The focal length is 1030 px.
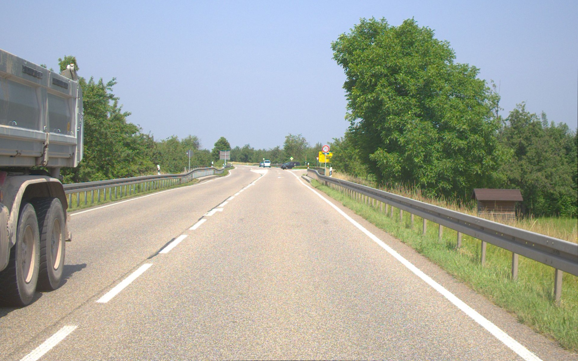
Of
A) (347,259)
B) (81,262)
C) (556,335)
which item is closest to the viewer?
(556,335)

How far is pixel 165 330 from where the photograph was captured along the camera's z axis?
363 inches

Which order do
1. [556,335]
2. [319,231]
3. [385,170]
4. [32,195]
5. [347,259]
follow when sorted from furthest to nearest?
[385,170], [319,231], [347,259], [32,195], [556,335]

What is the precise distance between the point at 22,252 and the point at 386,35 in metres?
48.0

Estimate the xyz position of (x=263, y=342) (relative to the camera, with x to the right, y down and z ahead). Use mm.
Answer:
(-195, 1378, 8612)

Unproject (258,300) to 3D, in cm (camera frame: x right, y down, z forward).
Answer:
(-31, 134, 1130)

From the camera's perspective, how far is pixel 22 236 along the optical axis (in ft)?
33.3

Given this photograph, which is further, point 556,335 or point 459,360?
point 556,335

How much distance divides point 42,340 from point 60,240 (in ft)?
11.1

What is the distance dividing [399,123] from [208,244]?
117 feet

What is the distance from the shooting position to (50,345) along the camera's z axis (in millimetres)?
8350

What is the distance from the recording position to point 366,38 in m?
58.1

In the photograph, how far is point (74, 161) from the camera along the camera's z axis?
497 inches

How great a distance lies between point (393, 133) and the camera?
53842mm

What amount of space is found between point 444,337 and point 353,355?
1237mm

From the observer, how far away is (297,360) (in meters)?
7.90

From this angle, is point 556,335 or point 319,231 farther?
point 319,231

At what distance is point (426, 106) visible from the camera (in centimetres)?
5447

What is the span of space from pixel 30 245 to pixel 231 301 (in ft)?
7.29

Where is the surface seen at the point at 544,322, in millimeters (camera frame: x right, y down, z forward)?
(2384, 1340, 9556)

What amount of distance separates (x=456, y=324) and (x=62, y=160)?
5204 millimetres

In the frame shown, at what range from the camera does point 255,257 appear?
53.0 feet

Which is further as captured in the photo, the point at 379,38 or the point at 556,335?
the point at 379,38
